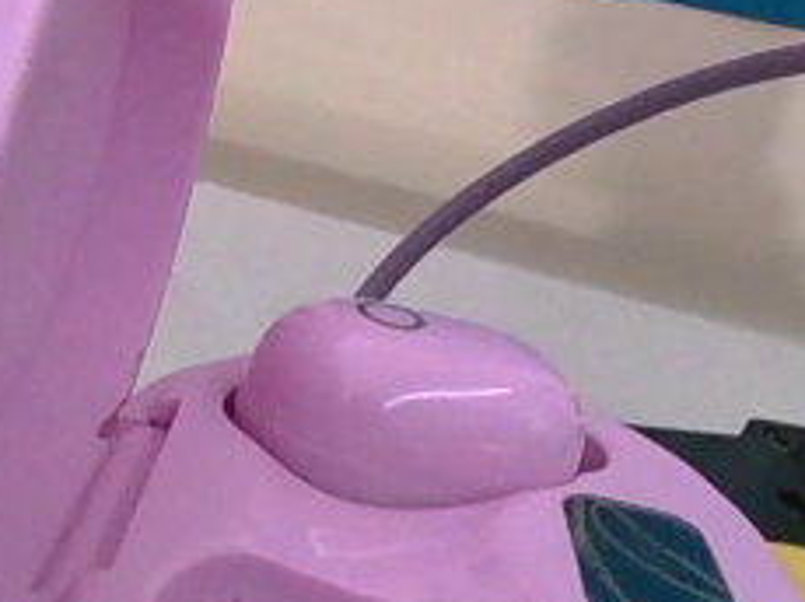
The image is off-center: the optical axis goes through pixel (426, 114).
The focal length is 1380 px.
> xyz of the glossy purple earbud relative to the camera, in cm, axes x right, y forward, z up.
(-0.2, 7.7, -1.6)
